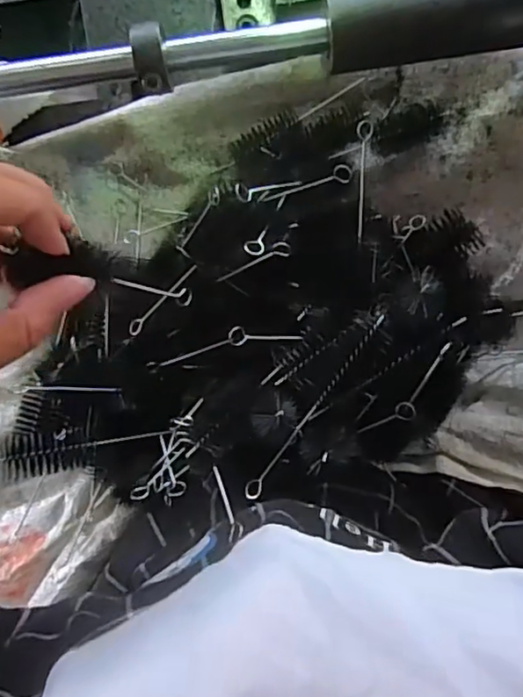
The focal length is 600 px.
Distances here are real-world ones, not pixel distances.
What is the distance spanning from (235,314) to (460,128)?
199 millimetres

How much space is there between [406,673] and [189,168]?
33.8 centimetres

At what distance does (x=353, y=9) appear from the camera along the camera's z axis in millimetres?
277

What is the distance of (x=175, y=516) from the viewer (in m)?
0.370

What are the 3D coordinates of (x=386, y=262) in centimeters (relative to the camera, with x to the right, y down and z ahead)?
(6.8, -4.8, 32.7)

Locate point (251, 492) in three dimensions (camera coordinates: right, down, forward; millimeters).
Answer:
(-5, 74, 317)

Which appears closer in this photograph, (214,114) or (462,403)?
(214,114)

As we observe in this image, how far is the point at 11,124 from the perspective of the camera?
0.393m

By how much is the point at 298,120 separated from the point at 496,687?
334 millimetres

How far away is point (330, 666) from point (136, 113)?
0.338m

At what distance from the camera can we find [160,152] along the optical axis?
1.289 ft

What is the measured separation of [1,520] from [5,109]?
283 millimetres

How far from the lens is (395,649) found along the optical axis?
0.499ft

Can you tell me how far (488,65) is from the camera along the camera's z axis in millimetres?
380

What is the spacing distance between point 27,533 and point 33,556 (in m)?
0.017

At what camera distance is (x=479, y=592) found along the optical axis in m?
0.202

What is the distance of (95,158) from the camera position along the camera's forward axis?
412 millimetres

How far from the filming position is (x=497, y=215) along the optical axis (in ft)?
1.368

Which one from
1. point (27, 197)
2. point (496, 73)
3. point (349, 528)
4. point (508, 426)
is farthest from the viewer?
point (508, 426)

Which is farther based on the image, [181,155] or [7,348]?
[181,155]

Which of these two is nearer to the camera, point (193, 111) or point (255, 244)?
point (255, 244)

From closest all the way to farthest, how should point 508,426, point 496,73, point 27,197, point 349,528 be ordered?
point 27,197
point 349,528
point 496,73
point 508,426

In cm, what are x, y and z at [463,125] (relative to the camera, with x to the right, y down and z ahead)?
(13.6, -15.1, 39.7)
